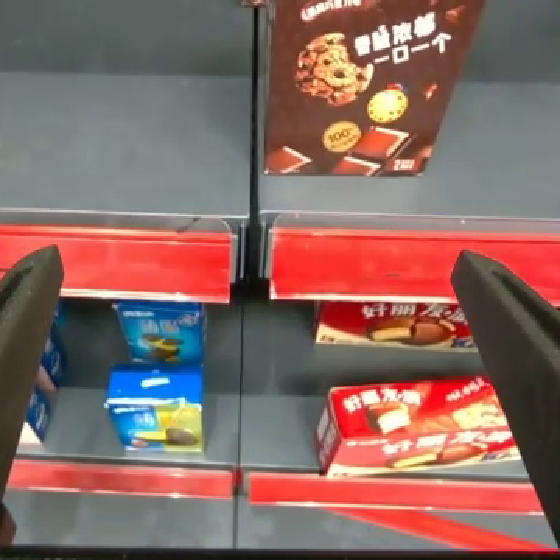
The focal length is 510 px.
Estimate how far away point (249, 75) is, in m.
0.373
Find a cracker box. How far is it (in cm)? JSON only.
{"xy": [419, 425], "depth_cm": 53.8}
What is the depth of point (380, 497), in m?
0.627
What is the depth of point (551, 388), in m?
0.088
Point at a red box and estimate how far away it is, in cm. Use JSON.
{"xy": [411, 325], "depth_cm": 68.6}
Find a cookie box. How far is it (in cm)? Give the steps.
Pixel: (156, 391)
Edge pixels: (108, 407), (201, 407)
Size in pixels = 201 - 108 = 93 px
Physical size ≈ 10.0 cm
Distance = focal length · physical size / size in pixels = 510 · 10.0 / 93 = 54.8 cm
